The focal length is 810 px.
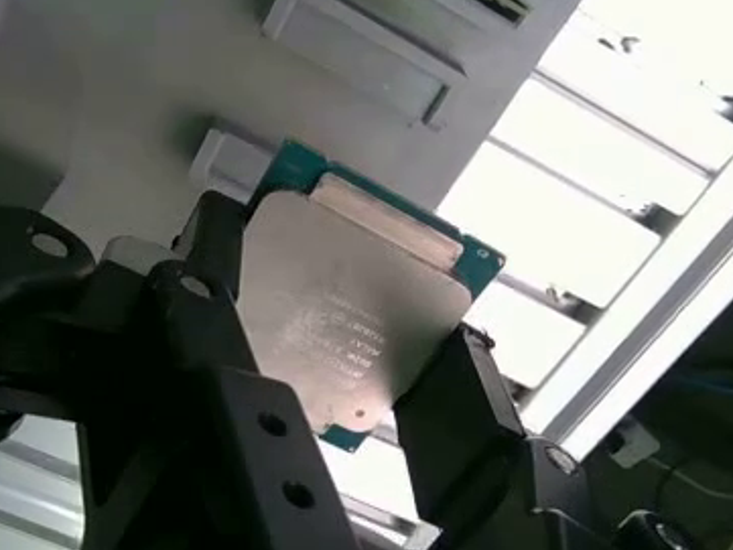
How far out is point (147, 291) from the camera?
105 mm

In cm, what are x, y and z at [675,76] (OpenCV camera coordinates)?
(9.2, -5.9, 25.5)

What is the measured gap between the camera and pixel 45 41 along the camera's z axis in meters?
0.230

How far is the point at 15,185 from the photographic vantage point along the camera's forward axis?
9.79 inches

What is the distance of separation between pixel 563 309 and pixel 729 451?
123.5 centimetres

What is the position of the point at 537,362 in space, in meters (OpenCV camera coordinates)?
(0.062, 0.032, 0.300)

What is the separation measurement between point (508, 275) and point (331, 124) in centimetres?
8.3

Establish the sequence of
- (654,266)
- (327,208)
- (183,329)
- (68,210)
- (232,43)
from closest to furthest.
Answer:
1. (183,329)
2. (327,208)
3. (232,43)
4. (68,210)
5. (654,266)

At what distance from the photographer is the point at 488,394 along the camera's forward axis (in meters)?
0.134

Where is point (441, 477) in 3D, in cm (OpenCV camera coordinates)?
(1.2, 3.4, 13.3)

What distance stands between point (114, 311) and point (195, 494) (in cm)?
3.4

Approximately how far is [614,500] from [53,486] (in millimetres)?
1304

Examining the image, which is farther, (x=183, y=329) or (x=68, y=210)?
(x=68, y=210)

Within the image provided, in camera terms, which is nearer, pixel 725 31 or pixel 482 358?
pixel 482 358

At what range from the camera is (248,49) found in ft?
0.771

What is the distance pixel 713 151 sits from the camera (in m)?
0.267

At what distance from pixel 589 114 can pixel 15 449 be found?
0.807 ft

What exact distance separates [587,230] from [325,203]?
0.532 feet

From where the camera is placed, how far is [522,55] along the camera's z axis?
24.1cm

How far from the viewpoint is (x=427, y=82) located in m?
0.232

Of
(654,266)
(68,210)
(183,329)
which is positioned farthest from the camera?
(654,266)

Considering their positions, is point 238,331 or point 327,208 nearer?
point 238,331

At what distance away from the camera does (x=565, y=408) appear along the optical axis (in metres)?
0.311
